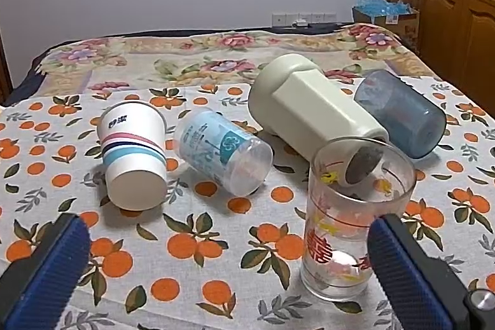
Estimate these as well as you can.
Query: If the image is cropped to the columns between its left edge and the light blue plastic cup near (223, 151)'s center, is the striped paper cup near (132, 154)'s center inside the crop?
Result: yes
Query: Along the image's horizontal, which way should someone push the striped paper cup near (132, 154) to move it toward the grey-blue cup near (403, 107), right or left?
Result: right
